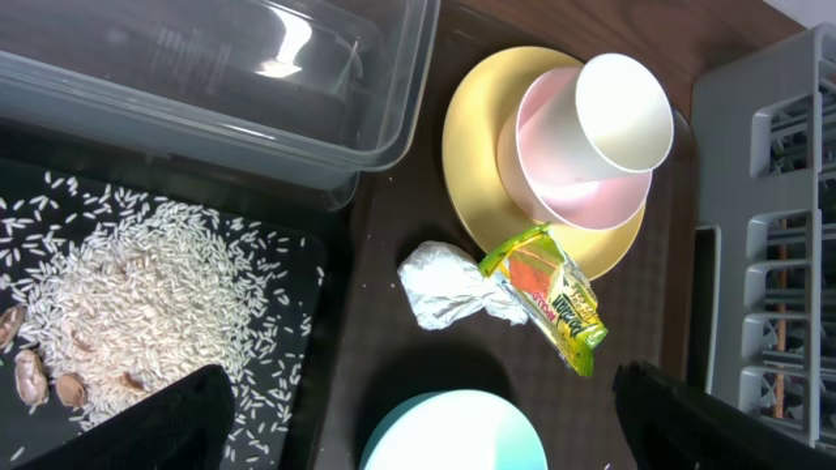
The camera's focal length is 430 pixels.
distance from camera to the white cup at (596, 137)?
Answer: 262 millimeters
Does the width of the snack wrapper at (529, 265) exceed 60 millimeters? Write 1 for yes and 0 for no.
Answer: 0
Is the width of the white cup at (596, 137) above 50 millimeters? Write 1 for yes and 0 for no.
Answer: 1
Work out how far the snack wrapper at (529, 265) is from the camera's viewpoint.
Answer: 277 millimeters
